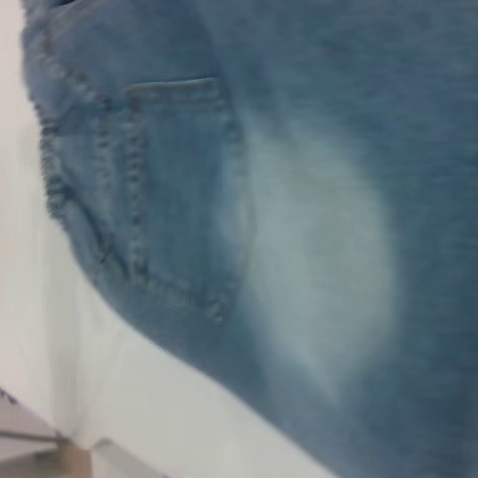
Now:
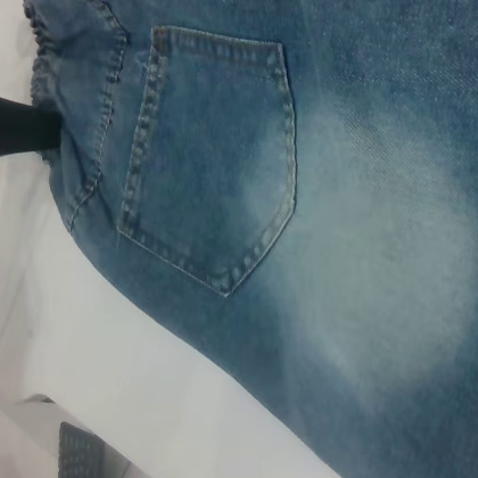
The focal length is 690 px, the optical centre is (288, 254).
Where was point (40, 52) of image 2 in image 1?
[42, 133]
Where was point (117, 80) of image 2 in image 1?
[106, 143]
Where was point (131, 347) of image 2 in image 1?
[163, 384]
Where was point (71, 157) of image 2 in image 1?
[84, 222]
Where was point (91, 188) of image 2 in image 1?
[106, 245]
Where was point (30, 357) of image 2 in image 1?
[90, 409]
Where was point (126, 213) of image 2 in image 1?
[136, 261]
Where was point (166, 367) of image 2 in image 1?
[193, 397]
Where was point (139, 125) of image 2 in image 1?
[130, 180]
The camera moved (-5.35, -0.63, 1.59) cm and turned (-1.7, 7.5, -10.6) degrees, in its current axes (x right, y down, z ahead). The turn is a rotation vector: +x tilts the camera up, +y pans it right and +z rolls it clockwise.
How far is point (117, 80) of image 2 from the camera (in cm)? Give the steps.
In image 1: (106, 143)
Lens distortion: small
Corrected for the turn = (106, 143) rotated by (1.7, -7.5, 10.6) degrees = (32, 75)
Parallax in x = 32 - 117 = -85 px
Pixels from centre = 32 - 288 = -256 px
Depth = (focal length · move right - pixels from centre · move ahead) / parallax = (690 · (-5.35) - (-256) · 1.59) / (-85) = (-3691.5 - (-407.04)) / (-85) = -3284.46 / (-85) = 38.6 cm
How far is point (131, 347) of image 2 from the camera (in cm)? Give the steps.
In image 1: (163, 384)
Lens distortion: small
Corrected for the turn = (163, 384) rotated by (1.7, -7.5, 10.6) degrees = (47, 333)
Parallax in x = 47 - 131 = -84 px
Pixels from centre = 47 - 288 = -241 px
Depth = (focal length · move right - pixels from centre · move ahead) / parallax = (690 · (-5.35) - (-241) · 1.59) / (-84) = (-3691.5 - (-383.19)) / (-84) = -3308.31 / (-84) = 39.4 cm
